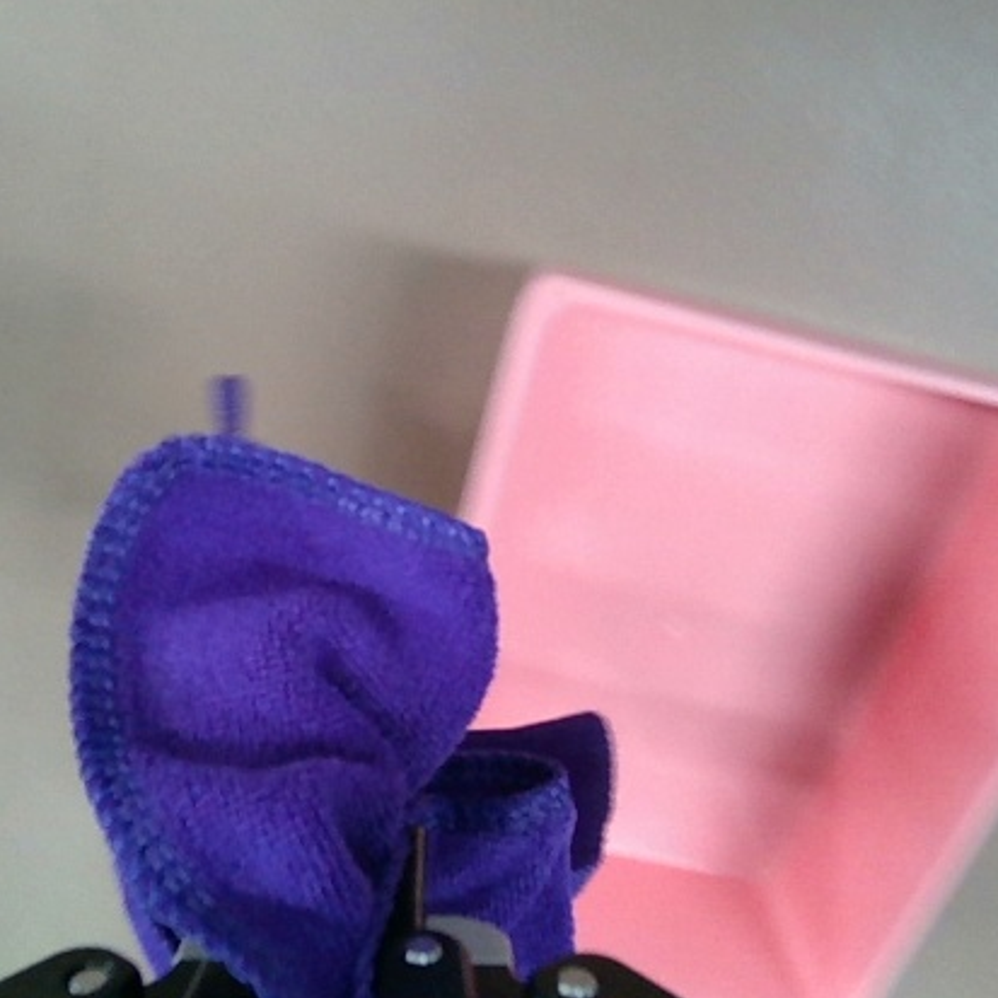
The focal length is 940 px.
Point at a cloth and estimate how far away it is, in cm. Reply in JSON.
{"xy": [286, 622], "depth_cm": 13.7}
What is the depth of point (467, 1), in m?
0.352
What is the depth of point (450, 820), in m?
0.161
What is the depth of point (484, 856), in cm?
16.1
